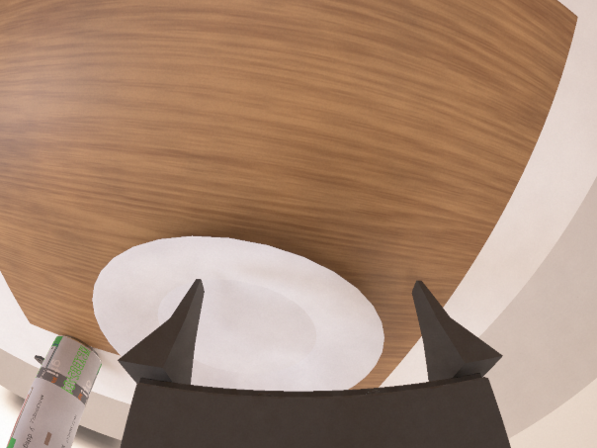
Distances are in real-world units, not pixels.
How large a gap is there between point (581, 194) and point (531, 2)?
4.66 inches

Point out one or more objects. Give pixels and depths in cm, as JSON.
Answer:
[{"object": "plate", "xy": [244, 313], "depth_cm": 17.9}, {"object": "can", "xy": [54, 403], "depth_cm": 16.4}]

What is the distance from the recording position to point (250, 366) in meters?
0.22

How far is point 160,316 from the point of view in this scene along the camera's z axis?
0.604 feet

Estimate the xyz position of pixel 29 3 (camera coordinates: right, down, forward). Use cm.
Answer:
(-12.3, -10.1, 7.7)

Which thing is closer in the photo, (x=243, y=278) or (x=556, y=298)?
(x=243, y=278)

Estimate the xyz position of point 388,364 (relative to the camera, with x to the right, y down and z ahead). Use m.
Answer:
(0.072, 0.112, 0.223)

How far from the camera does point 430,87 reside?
0.11 m

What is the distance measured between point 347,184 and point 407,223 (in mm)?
38

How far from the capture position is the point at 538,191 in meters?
0.13

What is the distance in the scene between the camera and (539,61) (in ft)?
0.31

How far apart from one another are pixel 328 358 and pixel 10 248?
25.0cm

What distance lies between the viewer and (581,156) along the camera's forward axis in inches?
4.71

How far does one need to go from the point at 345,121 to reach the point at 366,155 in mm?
18

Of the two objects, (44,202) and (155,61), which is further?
(44,202)

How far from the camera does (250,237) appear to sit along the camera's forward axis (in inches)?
5.94

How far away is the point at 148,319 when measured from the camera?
18.3 centimetres

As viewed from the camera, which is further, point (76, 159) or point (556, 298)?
point (556, 298)
